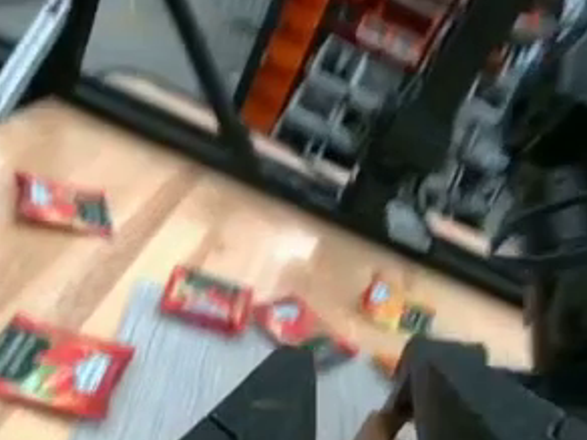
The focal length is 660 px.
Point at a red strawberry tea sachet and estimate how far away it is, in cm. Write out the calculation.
Location: (59, 205)
Edges: (19, 195), (109, 218)
Apparent span = √((109 − 19)² + (218 − 195)²) = 93 px
True span ≈ 7.0 cm
Depth = focal length × true span ÷ apparent span = 660 × 7.0 ÷ 93 = 49.7 cm
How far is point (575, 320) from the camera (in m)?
0.277
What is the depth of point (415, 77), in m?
0.636
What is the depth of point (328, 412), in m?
0.447
